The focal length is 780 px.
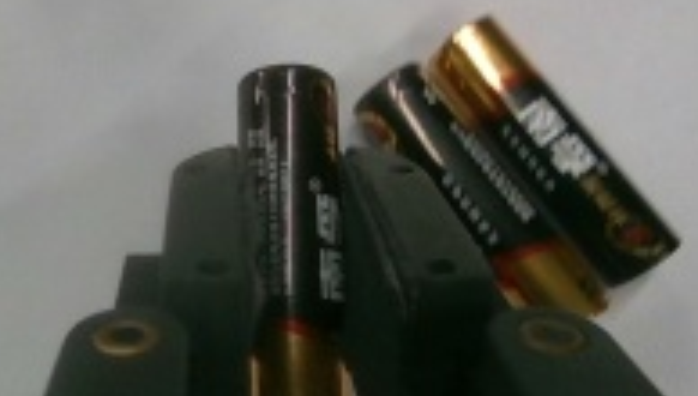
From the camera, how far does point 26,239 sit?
0.408 feet

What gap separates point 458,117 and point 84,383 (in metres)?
0.088

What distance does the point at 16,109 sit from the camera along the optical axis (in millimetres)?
130

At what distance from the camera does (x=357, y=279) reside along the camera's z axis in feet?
0.304

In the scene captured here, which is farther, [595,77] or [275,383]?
[595,77]

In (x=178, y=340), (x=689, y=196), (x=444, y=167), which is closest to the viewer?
(x=178, y=340)

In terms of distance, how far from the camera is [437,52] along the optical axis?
143 millimetres

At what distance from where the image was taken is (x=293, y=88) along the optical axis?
0.109 metres

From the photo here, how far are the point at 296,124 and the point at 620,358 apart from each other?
51 millimetres

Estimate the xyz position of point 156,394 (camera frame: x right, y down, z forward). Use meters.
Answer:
(-0.016, 0.016, 0.063)

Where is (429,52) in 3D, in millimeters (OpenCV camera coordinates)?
(15, -28, 152)

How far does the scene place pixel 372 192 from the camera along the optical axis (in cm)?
9.5

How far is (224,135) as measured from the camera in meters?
0.138

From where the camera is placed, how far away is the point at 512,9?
15.9cm

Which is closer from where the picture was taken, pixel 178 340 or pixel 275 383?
pixel 178 340

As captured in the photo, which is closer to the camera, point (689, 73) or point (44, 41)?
point (44, 41)

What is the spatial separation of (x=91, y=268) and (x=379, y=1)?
0.074 metres

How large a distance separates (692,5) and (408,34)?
61 mm

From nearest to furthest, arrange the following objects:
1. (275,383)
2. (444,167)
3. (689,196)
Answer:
(275,383)
(444,167)
(689,196)

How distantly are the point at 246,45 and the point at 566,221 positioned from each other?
6.3 centimetres

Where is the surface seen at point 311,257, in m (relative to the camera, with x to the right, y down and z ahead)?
(-0.005, 0.007, 0.098)

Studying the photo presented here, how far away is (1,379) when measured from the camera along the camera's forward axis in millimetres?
118
